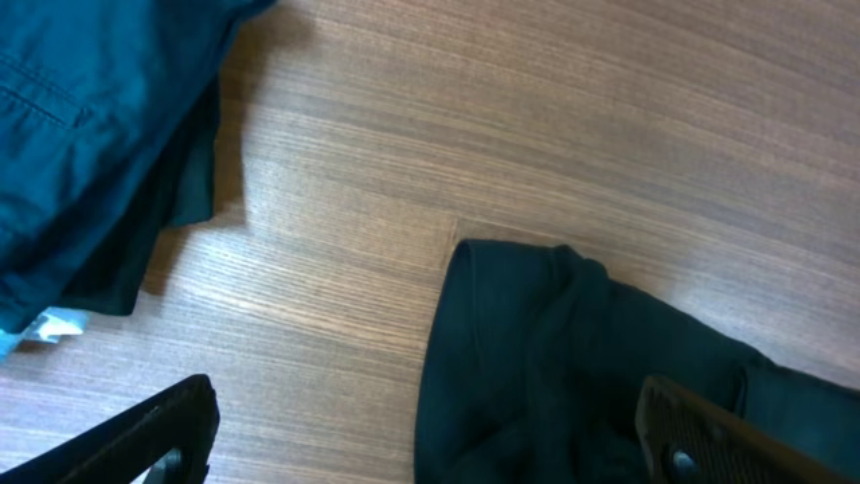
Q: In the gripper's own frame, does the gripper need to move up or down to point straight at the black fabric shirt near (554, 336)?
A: down
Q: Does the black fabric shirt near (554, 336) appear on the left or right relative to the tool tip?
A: right
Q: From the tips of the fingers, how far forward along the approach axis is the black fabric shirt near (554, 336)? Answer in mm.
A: 171mm
